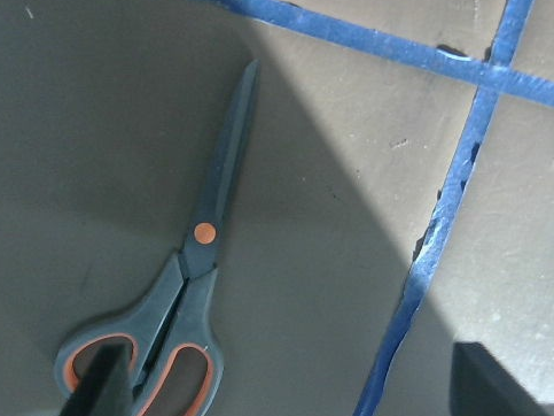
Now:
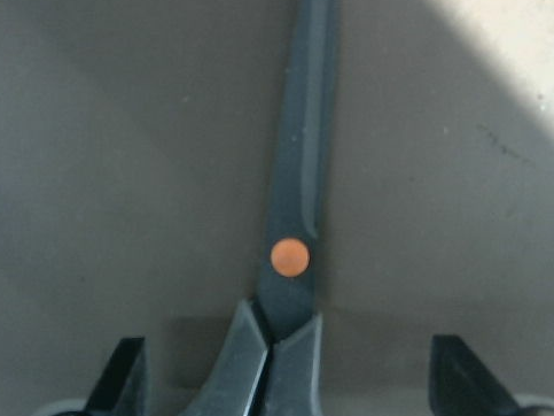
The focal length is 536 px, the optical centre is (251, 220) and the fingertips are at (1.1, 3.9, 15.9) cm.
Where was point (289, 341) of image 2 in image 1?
[197, 280]
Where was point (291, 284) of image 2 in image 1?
[204, 248]
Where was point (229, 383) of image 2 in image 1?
[159, 297]
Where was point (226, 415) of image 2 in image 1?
[154, 314]
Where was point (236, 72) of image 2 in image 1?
[192, 125]
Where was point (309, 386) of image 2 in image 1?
[203, 307]
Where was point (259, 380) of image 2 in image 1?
[176, 298]
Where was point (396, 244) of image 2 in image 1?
[267, 237]
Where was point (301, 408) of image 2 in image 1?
[197, 318]
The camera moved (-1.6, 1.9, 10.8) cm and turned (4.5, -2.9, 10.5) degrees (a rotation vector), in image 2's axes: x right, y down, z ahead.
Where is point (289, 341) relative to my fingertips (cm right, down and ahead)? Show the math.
Same point in image 1: (197, 280)
Lens distortion: small
Without the rotation = (197, 280) rotated by (-4.5, 2.9, -10.5) degrees = (239, 329)
Disparity in x = 239 - 289 = -50 px
Pixels from centre = 239 - 251 = -12 px
Depth = (focal length * move right - pixels from centre * move ahead) / disparity = (536 * (-1.6) - (-12) * 10.8) / (-50) = (-857.6 - (-129.6)) / (-50) = -728 / (-50) = 14.6 cm
Right of the camera = (x - centre x) * depth / focal length = (289 - 251) * 14.6 / 536 = 1.0 cm
Down from the camera = (y - centre y) * depth / focal length = (341 - 220) * 14.6 / 536 = 3.3 cm
From the fingertips = (right, down, depth) - fingertips = (1.0, 3.3, 14.6) - (1.1, 3.9, 15.9) = (-0.1, -0.6, -1.3) cm
If I closed now, would that point be between the fingertips? yes
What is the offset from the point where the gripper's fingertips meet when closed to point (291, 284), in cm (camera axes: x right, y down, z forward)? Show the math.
Same point in image 1: (204, 248)
Lens distortion: small
Without the rotation = (204, 248) rotated by (-4.5, 2.9, -10.5) degrees = (241, 296)
Disparity in x = 241 - 291 = -50 px
Pixels from centre = 241 - 251 = -10 px
Depth = (focal length * move right - pixels from centre * move ahead) / disparity = (536 * (-1.6) - (-10) * 10.8) / (-50) = (-857.6 - (-108)) / (-50) = -749.6 / (-50) = 15.0 cm
Right of the camera = (x - centre x) * depth / focal length = (291 - 251) * 15.0 / 536 = 1.1 cm
Down from the camera = (y - centre y) * depth / focal length = (284 - 220) * 15.0 / 536 = 1.8 cm
From the fingertips = (right, down, depth) - fingertips = (1.1, 1.8, 15.0) - (1.1, 3.9, 15.9) = (0.0, -2.1, -0.9) cm
If I closed now, would that point be between the fingertips? no
